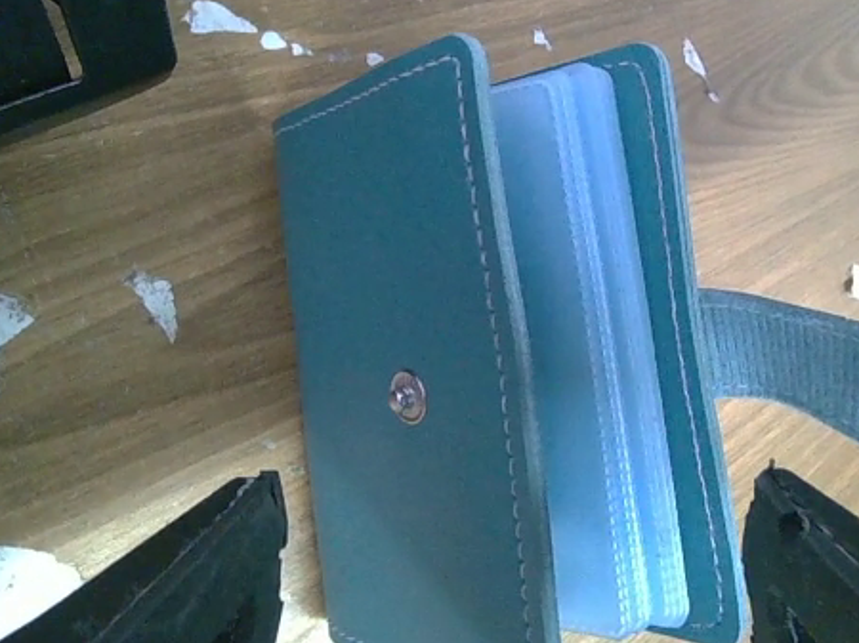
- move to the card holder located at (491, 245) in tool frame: left by 0 in, up by 1 in, forward by 1 in
